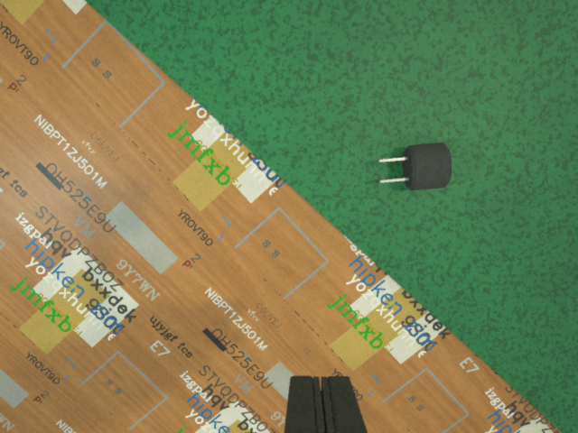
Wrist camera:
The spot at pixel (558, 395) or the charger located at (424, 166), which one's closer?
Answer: Pretty sure it's the charger located at (424, 166).
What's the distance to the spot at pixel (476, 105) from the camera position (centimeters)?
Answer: 23.8 cm, roughly.
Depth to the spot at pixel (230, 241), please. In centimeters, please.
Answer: I'd say 25.9 cm.
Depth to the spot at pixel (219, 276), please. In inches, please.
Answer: 10.4 in.
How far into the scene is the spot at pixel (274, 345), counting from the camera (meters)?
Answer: About 0.273 m from the camera.
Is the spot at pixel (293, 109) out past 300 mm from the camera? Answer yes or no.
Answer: no
